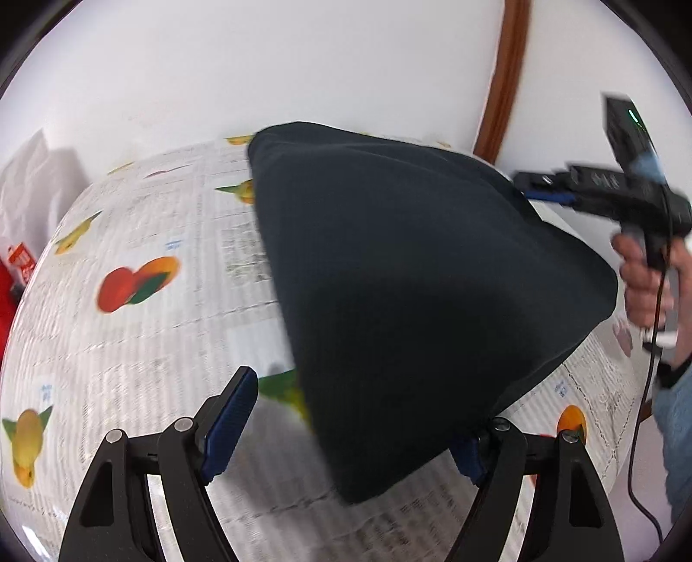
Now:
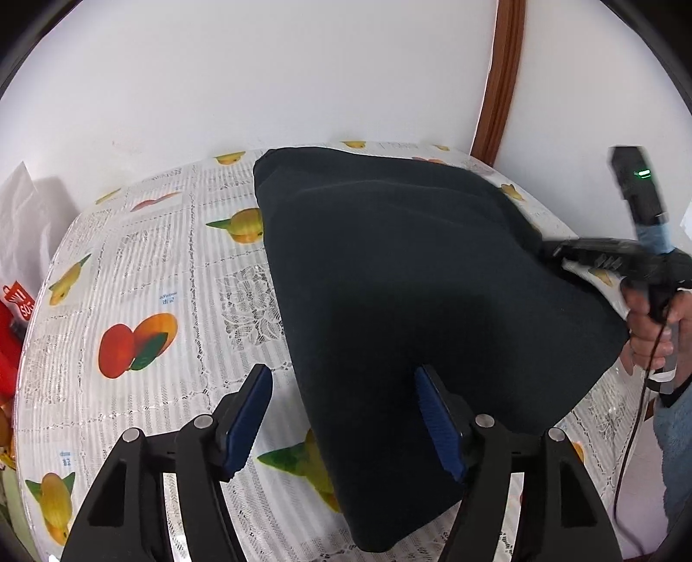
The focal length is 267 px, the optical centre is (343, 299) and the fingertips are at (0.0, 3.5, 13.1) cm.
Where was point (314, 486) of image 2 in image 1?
[300, 415]
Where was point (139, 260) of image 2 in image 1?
[148, 216]
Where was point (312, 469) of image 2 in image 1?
[299, 399]
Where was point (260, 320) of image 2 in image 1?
[260, 263]
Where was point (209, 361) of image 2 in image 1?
[206, 295]
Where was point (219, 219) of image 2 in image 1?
[227, 185]
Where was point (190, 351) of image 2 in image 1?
[188, 286]
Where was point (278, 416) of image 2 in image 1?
[270, 347]
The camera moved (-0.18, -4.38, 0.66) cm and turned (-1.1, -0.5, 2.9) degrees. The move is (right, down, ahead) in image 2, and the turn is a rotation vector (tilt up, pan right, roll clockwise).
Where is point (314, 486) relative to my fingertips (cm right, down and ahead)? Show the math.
Same point in image 1: (300, 415)
Lens distortion: too large to triangulate
Depth by eye ≈ 11.8 cm
Right of the camera ≈ -1.5 cm
Down from the camera ≈ 10.1 cm
Offset = (right, down, depth) - fingertips = (-1.5, 10.1, 11.8) - (0.0, 3.5, 13.1) = (-1.5, 6.6, -1.3) cm
Between the fingers? no
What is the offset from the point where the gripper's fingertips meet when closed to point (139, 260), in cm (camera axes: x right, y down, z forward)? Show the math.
Same point in image 1: (148, 216)
Lens distortion: too large to triangulate
Depth by eye ≈ 22.1 cm
Right of the camera ≈ -21.6 cm
Down from the camera ≈ -4.2 cm
Offset = (right, down, depth) - fingertips = (-21.6, -4.2, 22.1) - (0.0, 3.5, 13.1) = (-21.6, -7.7, 9.0) cm
Between the fingers? no
